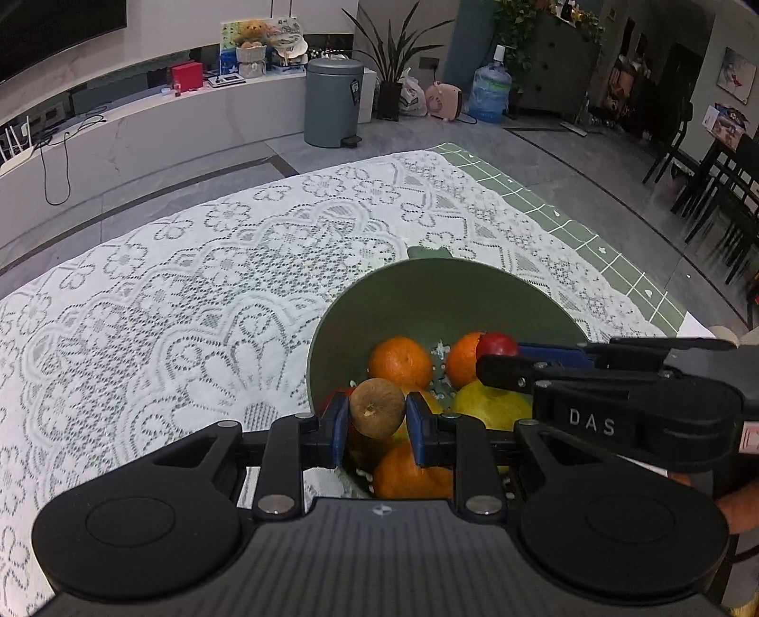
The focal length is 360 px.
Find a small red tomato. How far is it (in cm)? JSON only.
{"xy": [494, 343], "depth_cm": 20.0}
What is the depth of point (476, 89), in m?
2.00
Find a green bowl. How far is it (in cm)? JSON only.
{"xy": [428, 298], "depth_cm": 27.5}
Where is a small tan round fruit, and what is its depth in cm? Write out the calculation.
Pixel: (378, 401)
Edges: (376, 378), (376, 438)
Apparent size = 438 - 378 = 60 px
Physical size: about 2.6 cm
Distance = focal length * physical size / apparent size = 360 * 2.6 / 60 = 15.6 cm
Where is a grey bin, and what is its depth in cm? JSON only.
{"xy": [333, 80], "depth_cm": 123.7}
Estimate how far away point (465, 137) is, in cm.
182.5
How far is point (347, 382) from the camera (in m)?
0.24
